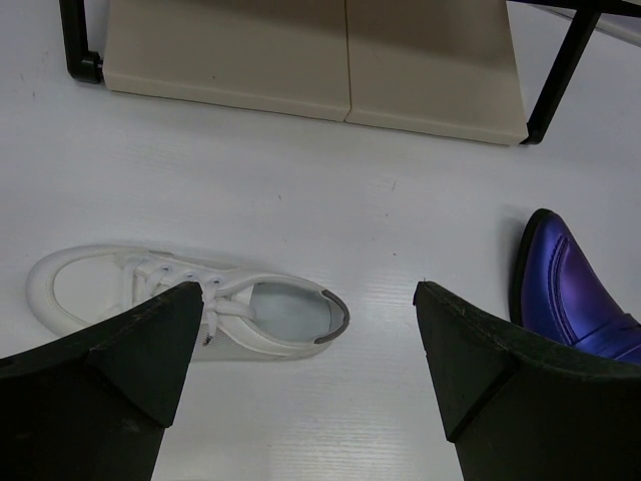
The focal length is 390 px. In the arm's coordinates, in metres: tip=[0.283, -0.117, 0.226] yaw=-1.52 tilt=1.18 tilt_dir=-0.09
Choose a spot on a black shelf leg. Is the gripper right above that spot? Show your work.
Black shelf leg: pixel (83, 62)
Spot straight below the gripper: (253, 320)
Offset right in the picture ≈ -0.148 m
Offset up in the picture ≈ 0.217 m
Picture right, in the arm's axes = (cos(yaw), sin(yaw)) = (cos(-1.52), sin(-1.52)) = (0.051, -0.999)
Picture up, in the arm's axes = (-sin(yaw), cos(yaw)) = (0.999, 0.051)
Move = offset right × picture right + offset up × picture up = -0.148 × (0.051, -0.999) + 0.217 × (0.999, 0.051) = (0.209, 0.159) m
New position = tip + move = (0.283, -0.117) + (0.209, 0.159) = (0.492, 0.042) m
Distance to move = √(0.209² + 0.159²) = 0.263 m
Lined up (within 0.02 m)? 0.263 ≥ 0.02, so no
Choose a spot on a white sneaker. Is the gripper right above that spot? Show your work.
White sneaker: pixel (290, 318)
Spot straight below the gripper: (253, 320)
Offset right in the picture ≈ 0.044 m
Offset up in the picture ≈ 0.009 m
Picture right, in the arm's axes = (cos(yaw), sin(yaw)) = (cos(-1.52), sin(-1.52)) = (0.051, -0.999)
Picture up, in the arm's axes = (-sin(yaw), cos(yaw)) = (0.999, 0.051)
Move = offset right × picture right + offset up × picture up = 0.044 × (0.051, -0.999) + 0.009 × (0.999, 0.051) = (0.011, -0.043) m
New position = tip + move = (0.283, -0.117) + (0.011, -0.043) = (0.294, -0.160) m
Distance to move = √(0.011² + (-0.043)²) = 0.044 m
Lined up (within 0.02 m)? 0.044 ≥ 0.02, so no
